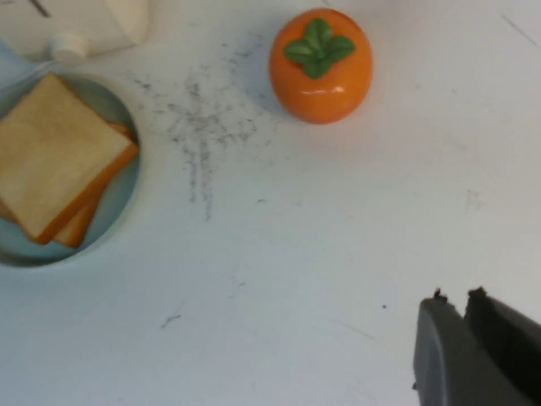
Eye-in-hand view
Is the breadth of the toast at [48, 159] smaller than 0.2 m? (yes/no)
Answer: yes
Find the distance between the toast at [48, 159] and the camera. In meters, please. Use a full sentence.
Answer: From where the picture was taken, the toast at [48, 159] is about 0.434 m away.
